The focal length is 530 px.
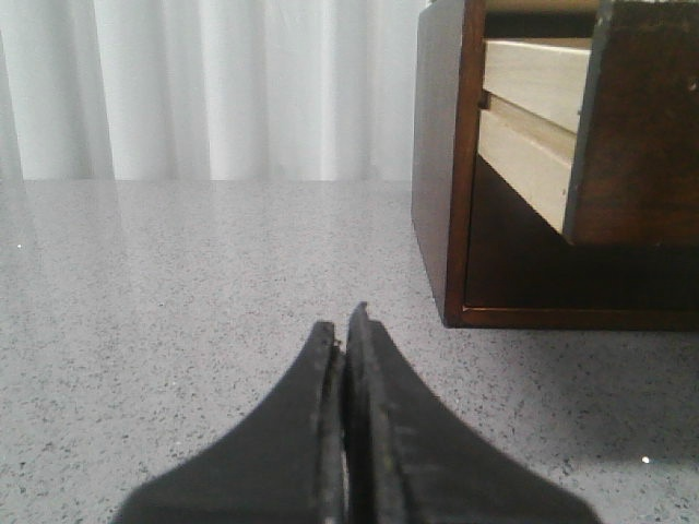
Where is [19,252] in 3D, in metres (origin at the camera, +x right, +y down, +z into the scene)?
(-0.302, 0.014, 0.493)

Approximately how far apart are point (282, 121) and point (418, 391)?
0.685 m

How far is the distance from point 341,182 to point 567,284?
45.3cm

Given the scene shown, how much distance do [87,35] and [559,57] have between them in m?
0.683

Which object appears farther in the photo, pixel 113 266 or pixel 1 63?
pixel 1 63

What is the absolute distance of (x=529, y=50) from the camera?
0.739 ft

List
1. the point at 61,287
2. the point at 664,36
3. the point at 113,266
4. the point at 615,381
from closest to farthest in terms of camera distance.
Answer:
the point at 664,36
the point at 615,381
the point at 61,287
the point at 113,266

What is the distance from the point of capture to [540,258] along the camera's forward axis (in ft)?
1.090

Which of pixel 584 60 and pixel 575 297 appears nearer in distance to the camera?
pixel 584 60

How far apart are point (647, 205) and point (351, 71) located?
0.584 m

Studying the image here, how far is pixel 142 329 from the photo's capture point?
35.1 centimetres

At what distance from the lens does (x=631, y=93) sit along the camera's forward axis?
16.1cm

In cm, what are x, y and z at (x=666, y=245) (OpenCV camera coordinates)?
(10.4, 0.2, 17.8)

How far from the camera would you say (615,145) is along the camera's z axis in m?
0.167

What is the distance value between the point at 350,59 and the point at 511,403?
541 millimetres

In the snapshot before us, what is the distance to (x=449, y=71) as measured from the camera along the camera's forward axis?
1.105ft

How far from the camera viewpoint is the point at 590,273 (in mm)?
334

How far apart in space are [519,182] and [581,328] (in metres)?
0.154

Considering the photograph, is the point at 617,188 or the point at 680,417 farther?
the point at 680,417

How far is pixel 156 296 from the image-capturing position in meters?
0.398

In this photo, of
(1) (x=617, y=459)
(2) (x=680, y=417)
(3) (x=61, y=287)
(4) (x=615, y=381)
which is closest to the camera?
(1) (x=617, y=459)

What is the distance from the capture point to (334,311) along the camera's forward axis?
0.373 meters

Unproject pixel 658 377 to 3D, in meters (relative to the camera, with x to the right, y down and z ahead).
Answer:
(0.169, 0.077, 0.297)
